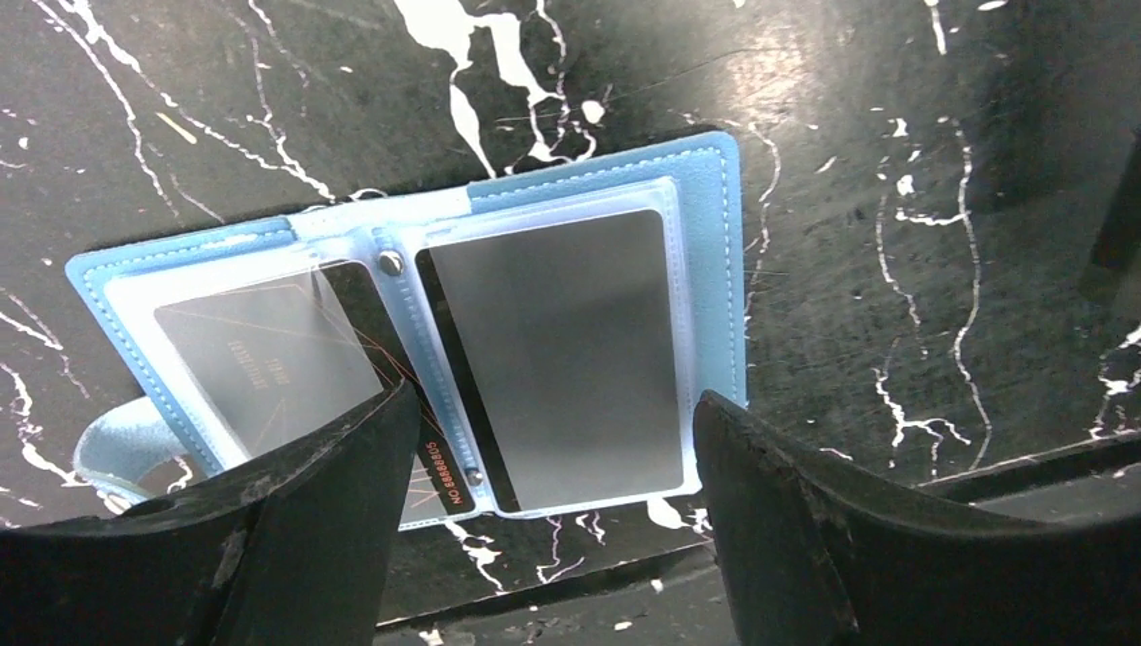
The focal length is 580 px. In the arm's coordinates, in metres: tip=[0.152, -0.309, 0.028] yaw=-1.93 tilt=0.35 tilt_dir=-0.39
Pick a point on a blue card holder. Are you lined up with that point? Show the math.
Blue card holder: pixel (533, 290)
Where the gripper would land: (550, 386)
Offset right in the image: about -0.004 m
Offset up in the image: about 0.028 m
Image right, in the arm's axes = (cos(yaw), sin(yaw)) = (cos(-1.93), sin(-1.93)) = (-0.352, -0.936)
Image up, in the arm's axes = (-sin(yaw), cos(yaw)) = (0.936, -0.352)
Move = offset right * image right + offset up * image up = -0.004 * (-0.352, -0.936) + 0.028 * (0.936, -0.352) = (0.028, -0.006) m
New position = tip + move = (0.152, -0.309) + (0.028, -0.006) = (0.180, -0.315) m
Length of the move = sqrt(0.028^2 + (-0.006)^2) = 0.029 m
Lined up (within 0.02 m)? 0.029 >= 0.02, so no
